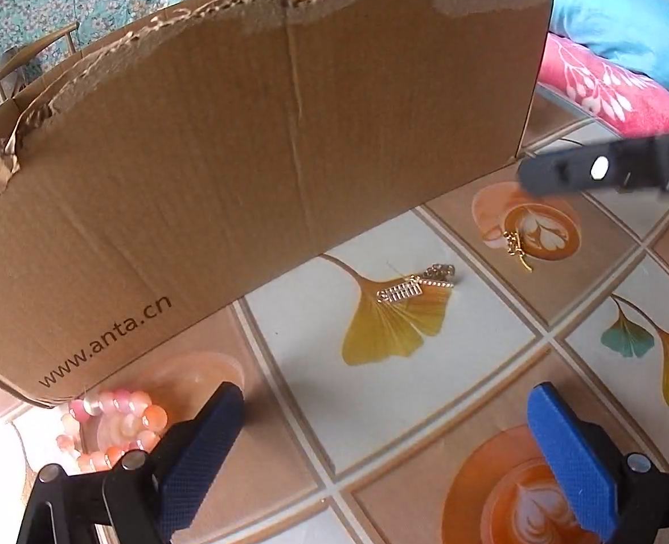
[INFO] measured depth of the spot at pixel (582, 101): 26.8 centimeters
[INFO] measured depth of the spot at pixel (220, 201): 11.0 centimeters
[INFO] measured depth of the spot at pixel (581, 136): 19.9 centimeters
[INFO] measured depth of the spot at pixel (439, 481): 9.2 centimeters
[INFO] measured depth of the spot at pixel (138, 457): 6.9 centimeters
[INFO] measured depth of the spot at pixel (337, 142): 11.8 centimeters
